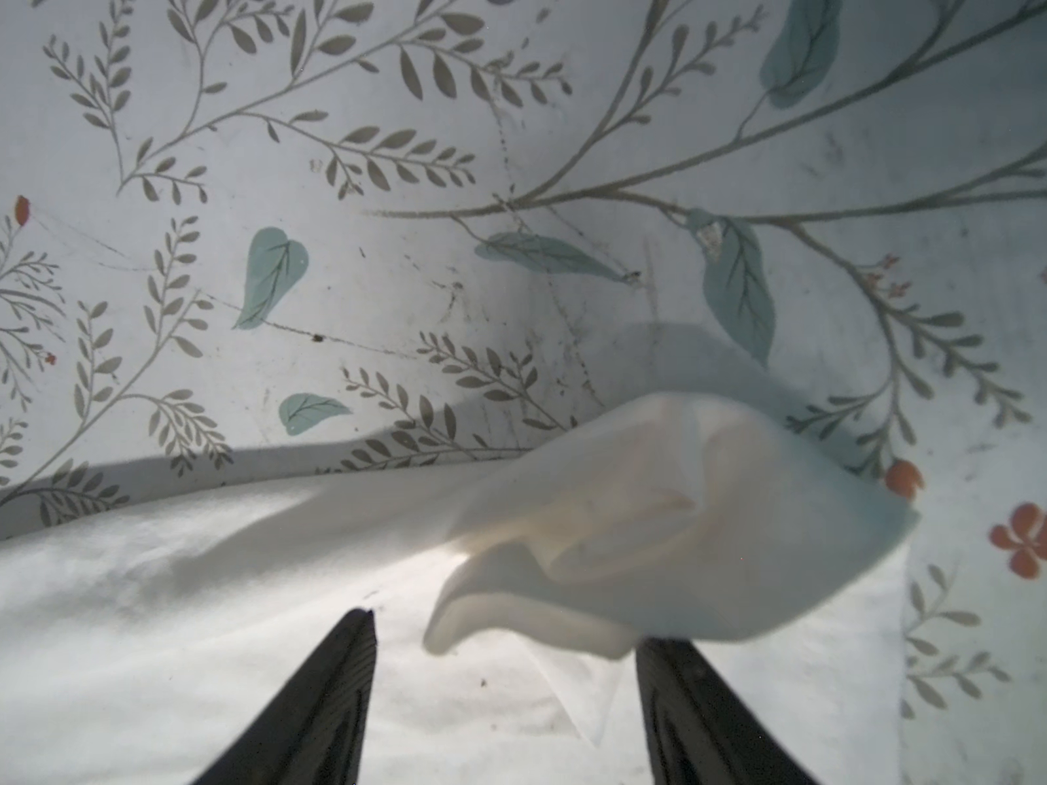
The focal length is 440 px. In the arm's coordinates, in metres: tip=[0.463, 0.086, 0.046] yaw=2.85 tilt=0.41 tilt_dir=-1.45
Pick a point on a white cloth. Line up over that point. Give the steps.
White cloth: at (99, 644)
Going straight down, the gripper lands at: (523, 556)
Offset right in the picture ≈ -0.146 m
Offset up in the picture ≈ -0.039 m
Picture right, in the arm's axes = (cos(yaw), sin(yaw)) = (cos(2.85), sin(2.85)) = (-0.958, 0.287)
Picture up, in the arm's axes = (-sin(yaw), cos(yaw)) = (-0.287, -0.958)
Move = offset right × picture right + offset up × picture up = -0.146 × (-0.958, 0.287) + (-0.039) × (-0.287, -0.958) = (0.151, -0.005) m
New position = tip + move = (0.463, 0.086) + (0.151, -0.005) = (0.614, 0.081) m
Length of the move = √(0.151² + (-0.005)²) = 0.151 m
Already lined up (within 0.02 m)? 0.151 ≥ 0.02, so no
